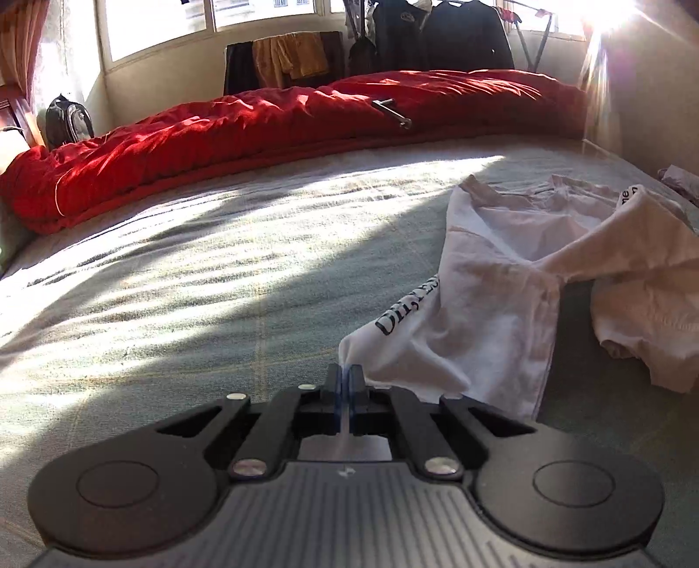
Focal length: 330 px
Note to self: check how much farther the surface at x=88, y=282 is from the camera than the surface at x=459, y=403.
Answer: 0.246 m
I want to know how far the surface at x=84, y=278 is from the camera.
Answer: 0.346 m
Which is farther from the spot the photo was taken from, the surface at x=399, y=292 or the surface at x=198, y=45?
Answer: The surface at x=198, y=45
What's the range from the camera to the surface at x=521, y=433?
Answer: 0.073 m
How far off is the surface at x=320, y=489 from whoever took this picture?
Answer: 0.054 m
